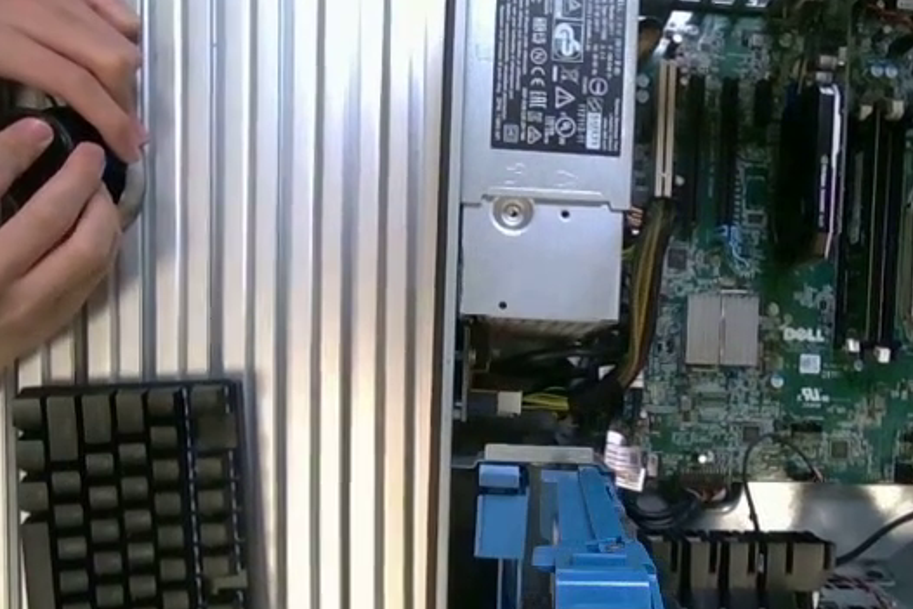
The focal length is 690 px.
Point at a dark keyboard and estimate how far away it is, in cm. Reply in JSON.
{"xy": [134, 575], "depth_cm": 39.5}
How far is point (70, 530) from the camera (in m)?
0.394
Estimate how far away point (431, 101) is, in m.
0.429
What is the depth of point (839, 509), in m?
0.447
